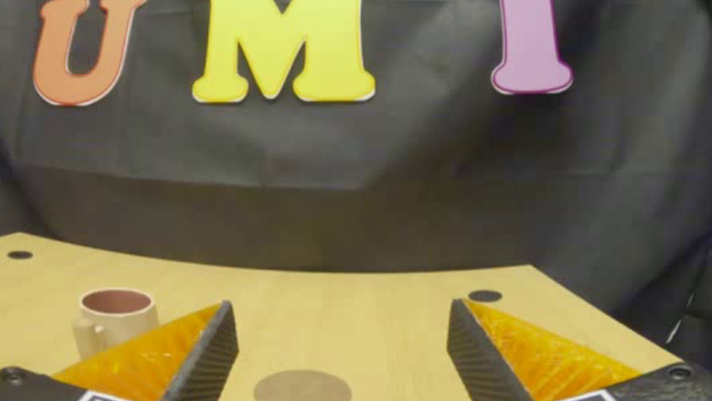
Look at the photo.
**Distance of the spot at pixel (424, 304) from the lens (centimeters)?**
I'd say 63.5 centimeters.

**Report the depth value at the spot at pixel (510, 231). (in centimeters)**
Around 75.5 centimeters.

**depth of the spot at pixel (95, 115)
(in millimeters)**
799 millimeters, roughly.

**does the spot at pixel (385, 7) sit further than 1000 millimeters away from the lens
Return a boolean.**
False

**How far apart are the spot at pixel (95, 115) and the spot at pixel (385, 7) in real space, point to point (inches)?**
About 26.2 inches, straight-line.

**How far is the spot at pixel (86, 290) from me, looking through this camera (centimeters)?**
That's 59.0 centimeters.

